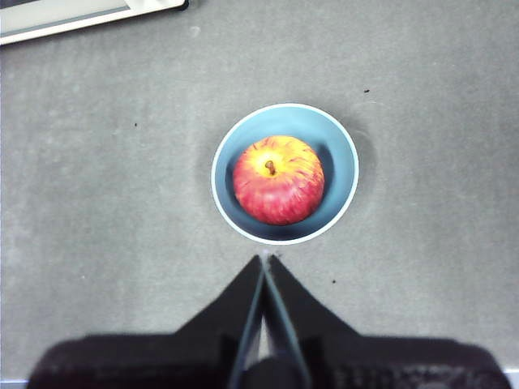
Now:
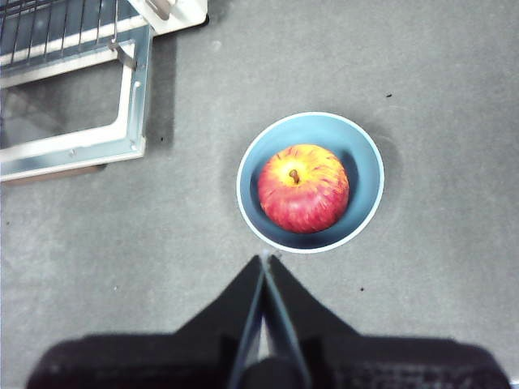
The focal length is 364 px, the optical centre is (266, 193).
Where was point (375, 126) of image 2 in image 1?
[352, 121]
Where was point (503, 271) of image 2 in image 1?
[469, 266]
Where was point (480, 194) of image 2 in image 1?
[450, 191]
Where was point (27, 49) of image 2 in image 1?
out of view
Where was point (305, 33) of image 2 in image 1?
[286, 24]
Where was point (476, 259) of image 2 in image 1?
[444, 254]
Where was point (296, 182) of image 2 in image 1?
[272, 173]
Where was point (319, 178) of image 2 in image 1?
[294, 170]
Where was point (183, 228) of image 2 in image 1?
[156, 217]
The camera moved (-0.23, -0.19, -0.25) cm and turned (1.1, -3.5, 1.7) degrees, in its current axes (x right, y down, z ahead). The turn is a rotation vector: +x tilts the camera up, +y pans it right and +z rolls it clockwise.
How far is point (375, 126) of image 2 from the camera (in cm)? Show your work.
Match in image 1: (352, 121)
Lens distortion: small
With the camera's turn undone = (352, 121) rotated by (-1.1, 3.5, -1.7) degrees = (373, 124)
Disparity in x = 373 - 375 = -2 px, too small to triangulate
Estimated depth ~ 35.5 cm
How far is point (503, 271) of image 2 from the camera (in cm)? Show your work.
Match in image 1: (469, 266)
Lens distortion: small
With the camera's turn undone = (469, 266) rotated by (-1.1, 3.5, -1.7) degrees = (502, 270)
Disparity in x = 502 - 503 = -1 px, too small to triangulate
Estimated depth ~ 29.2 cm
